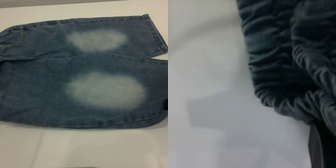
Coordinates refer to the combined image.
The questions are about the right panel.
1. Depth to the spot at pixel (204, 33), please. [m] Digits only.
0.119
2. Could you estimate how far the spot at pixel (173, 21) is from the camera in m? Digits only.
0.117
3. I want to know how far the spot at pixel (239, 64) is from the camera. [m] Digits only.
0.125
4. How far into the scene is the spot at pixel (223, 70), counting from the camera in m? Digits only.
0.125
